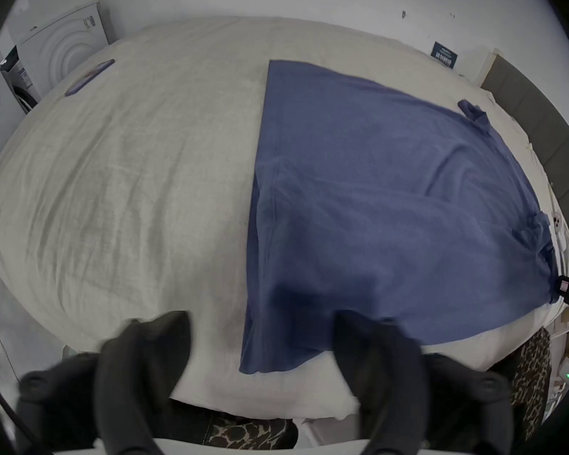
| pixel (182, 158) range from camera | 6 inches |
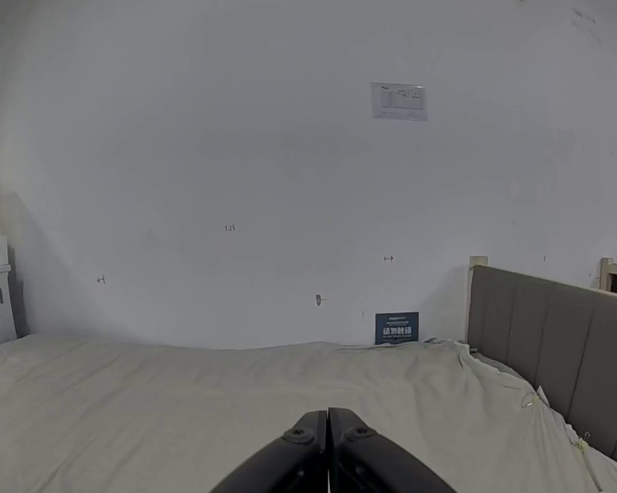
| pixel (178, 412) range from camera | 26 inches |
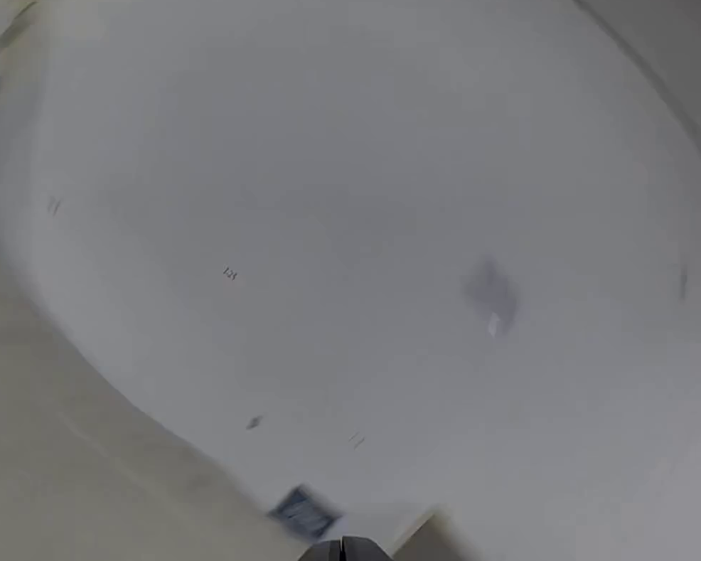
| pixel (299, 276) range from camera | 47 inches |
